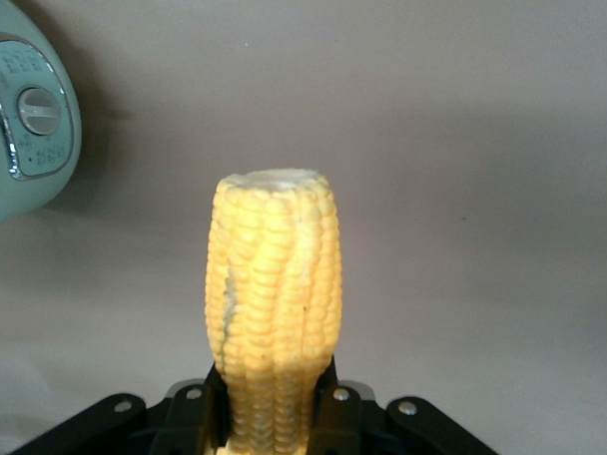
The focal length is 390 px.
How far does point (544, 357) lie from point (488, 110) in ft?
1.081

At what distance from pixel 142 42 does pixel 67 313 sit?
396 mm

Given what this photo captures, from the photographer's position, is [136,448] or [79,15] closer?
[136,448]

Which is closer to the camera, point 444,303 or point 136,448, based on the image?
point 136,448

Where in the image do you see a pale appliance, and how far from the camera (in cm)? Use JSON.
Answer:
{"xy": [23, 114], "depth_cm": 32.7}

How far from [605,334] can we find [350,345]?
308 mm

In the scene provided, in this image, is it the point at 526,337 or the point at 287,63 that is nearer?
the point at 287,63

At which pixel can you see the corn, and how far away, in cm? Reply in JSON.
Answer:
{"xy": [273, 313], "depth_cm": 11.9}

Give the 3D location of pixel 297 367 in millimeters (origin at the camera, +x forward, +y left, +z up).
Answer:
(124, 2, -45)

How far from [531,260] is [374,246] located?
176 mm

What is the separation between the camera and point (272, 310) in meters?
0.119

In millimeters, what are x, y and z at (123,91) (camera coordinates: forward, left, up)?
(405, 190, 144)

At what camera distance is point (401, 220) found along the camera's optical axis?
1.407 feet

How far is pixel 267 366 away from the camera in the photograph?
0.122 meters

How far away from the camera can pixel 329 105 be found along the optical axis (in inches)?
15.17

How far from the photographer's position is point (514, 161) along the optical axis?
1.267 ft

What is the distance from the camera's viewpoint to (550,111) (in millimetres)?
362

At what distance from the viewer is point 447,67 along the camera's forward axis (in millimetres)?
357

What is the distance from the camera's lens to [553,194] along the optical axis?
396 millimetres
